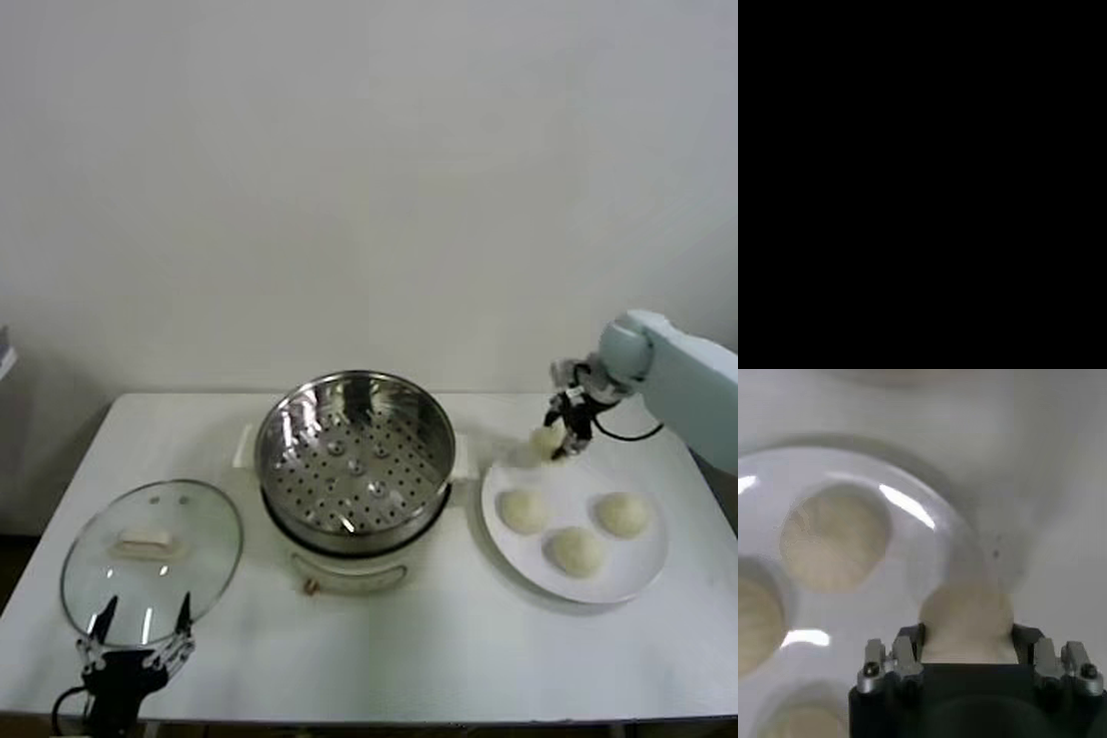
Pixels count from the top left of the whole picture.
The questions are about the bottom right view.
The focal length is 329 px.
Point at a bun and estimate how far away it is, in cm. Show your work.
Location: (969, 611)
Edge pixels: (919, 620), (1013, 620)
Size in the image = 1013 − 919 = 94 px
Actual size ≈ 6.7 cm
Depth = focal length × actual size / size in the image = 329 × 6.7 / 94 = 23.5 cm
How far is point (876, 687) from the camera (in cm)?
14.3
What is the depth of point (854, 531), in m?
0.282
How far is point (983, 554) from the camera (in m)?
0.299
